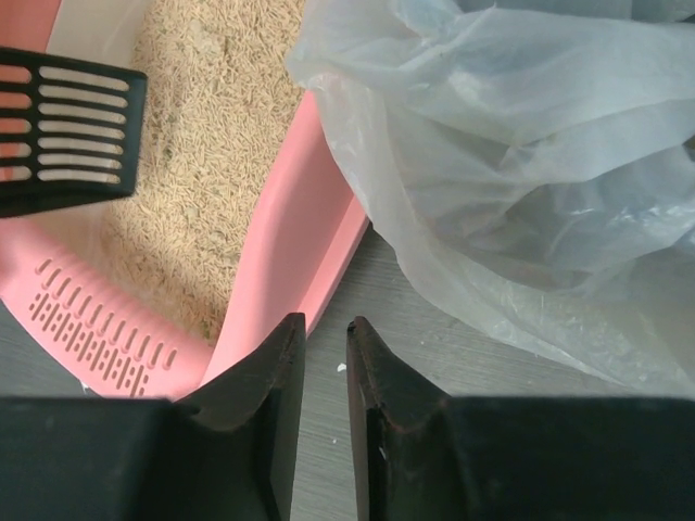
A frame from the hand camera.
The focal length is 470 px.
For pixel (390, 41) and pixel (126, 295), whose distance to the camera is larger?
(a) pixel (390, 41)
(b) pixel (126, 295)
b
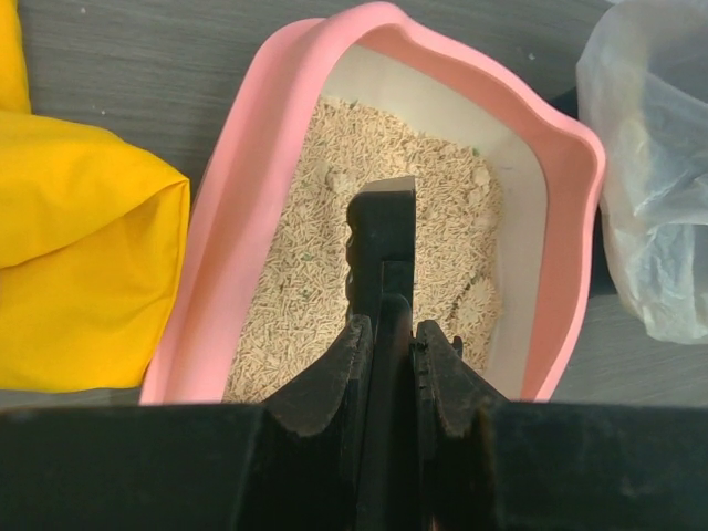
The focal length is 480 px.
For pixel (492, 337) and pixel (526, 31), whose distance to the camera is larger?
(a) pixel (492, 337)
(b) pixel (526, 31)
b
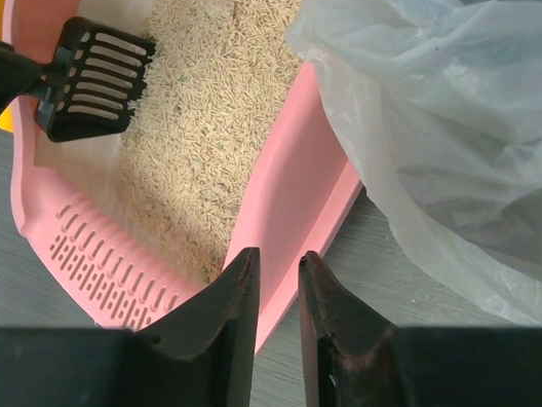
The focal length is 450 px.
For pixel (162, 75) and pixel (447, 64), whose distance to the camera is larger?
(a) pixel (162, 75)
(b) pixel (447, 64)
a
